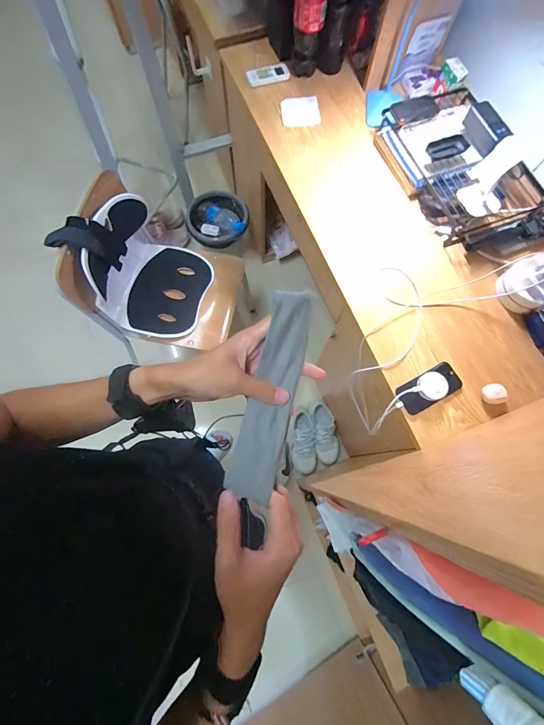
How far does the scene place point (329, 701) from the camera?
101.1 centimetres

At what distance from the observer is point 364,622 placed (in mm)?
1124

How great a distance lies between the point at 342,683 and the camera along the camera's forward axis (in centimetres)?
103.8

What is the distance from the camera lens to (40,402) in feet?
1.232

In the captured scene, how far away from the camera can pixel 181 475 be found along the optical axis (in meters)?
0.487

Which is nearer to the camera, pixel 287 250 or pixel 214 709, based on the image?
pixel 214 709

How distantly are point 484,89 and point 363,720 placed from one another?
1.709 metres

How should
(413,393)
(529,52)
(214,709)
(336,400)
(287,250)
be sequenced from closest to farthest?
(214,709) → (413,393) → (529,52) → (336,400) → (287,250)

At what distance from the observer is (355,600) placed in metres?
1.162

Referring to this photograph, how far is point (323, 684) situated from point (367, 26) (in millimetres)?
1967

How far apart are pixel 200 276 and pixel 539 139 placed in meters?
1.040

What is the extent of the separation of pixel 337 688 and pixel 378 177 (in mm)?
1514

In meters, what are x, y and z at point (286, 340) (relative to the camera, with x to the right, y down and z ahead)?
(0.015, -0.025, 0.372)

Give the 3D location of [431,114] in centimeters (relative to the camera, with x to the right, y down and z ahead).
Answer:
(42.0, -65.3, 89.1)

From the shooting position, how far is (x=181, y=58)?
154.0 centimetres

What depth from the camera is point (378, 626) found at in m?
1.071

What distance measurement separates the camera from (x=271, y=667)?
1232 mm

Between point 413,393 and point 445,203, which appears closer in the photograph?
point 413,393

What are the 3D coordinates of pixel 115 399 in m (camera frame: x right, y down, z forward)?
(-0.173, 0.041, 0.375)

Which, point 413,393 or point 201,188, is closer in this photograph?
point 413,393

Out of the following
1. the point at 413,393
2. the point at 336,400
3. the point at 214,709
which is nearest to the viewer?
the point at 214,709

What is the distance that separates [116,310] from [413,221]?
36.40 inches

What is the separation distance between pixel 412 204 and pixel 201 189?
0.998 m
